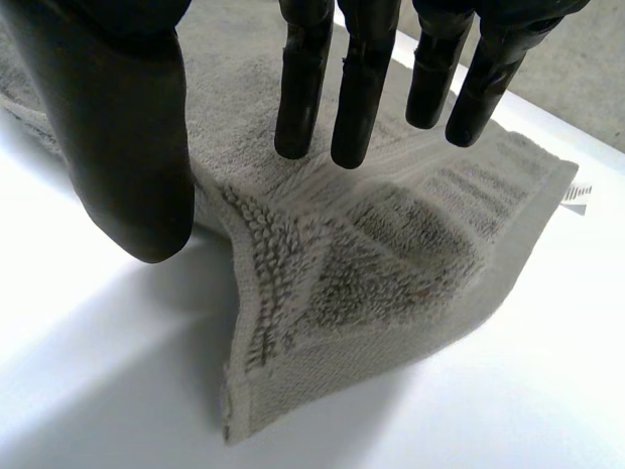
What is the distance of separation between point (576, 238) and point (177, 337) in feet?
1.255

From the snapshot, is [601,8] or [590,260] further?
[601,8]

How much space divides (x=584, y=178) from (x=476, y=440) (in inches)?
15.16

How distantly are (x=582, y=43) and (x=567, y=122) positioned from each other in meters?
0.110

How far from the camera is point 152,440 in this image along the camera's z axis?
19.0cm

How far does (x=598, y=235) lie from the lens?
40.8 centimetres

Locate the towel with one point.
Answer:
[391,253]

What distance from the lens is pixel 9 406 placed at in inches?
7.24

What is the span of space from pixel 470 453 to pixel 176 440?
164mm

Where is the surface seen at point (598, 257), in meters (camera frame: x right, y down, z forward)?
(0.278, 0.023, 0.387)

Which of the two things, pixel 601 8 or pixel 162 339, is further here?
pixel 601 8

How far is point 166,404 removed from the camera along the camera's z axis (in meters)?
0.198

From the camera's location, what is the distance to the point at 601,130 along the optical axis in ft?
1.940

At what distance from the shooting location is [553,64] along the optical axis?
595 millimetres

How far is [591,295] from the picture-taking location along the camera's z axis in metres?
0.352

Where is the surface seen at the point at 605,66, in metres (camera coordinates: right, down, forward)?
(0.417, -0.240, 0.563)

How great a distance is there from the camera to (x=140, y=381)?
0.203m
